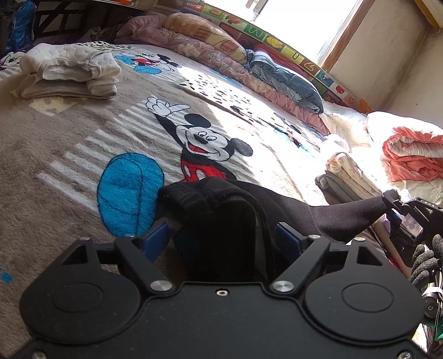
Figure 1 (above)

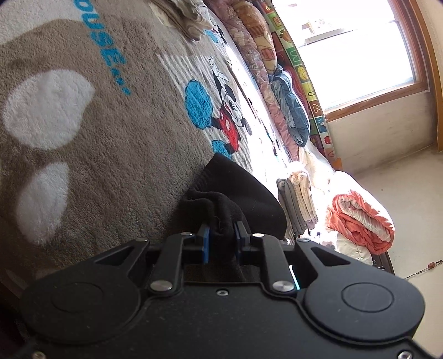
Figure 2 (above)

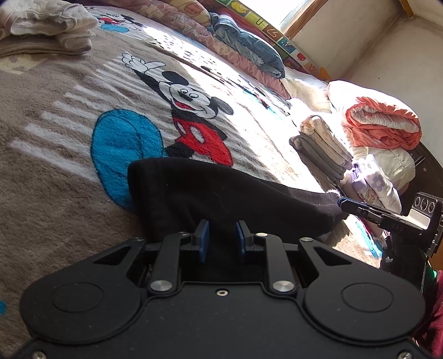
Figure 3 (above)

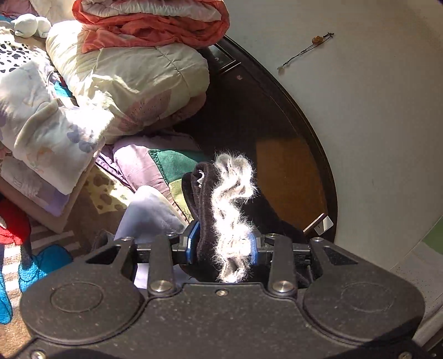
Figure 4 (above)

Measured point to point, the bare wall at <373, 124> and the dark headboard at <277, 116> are 491 millimeters apart.
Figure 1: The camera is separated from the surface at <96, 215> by 165 millimeters.
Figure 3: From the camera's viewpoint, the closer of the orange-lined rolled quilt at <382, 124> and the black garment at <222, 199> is the black garment.
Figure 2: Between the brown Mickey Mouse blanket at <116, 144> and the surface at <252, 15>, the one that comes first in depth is the brown Mickey Mouse blanket at <116, 144>.
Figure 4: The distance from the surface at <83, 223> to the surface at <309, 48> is 1122 millimeters.
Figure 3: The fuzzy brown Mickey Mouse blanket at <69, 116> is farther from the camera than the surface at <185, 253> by 55 millimeters.
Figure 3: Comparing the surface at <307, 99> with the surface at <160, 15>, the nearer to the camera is the surface at <160, 15>.
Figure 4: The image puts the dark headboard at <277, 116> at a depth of 799 millimeters.
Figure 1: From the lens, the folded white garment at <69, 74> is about 261 millimeters away.
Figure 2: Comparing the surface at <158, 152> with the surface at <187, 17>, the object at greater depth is the surface at <187, 17>.
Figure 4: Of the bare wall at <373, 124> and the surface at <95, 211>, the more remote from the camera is the bare wall at <373, 124>.
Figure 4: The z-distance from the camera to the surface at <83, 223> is 303 millimeters.
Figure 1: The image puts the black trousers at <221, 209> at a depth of 148 millimeters.
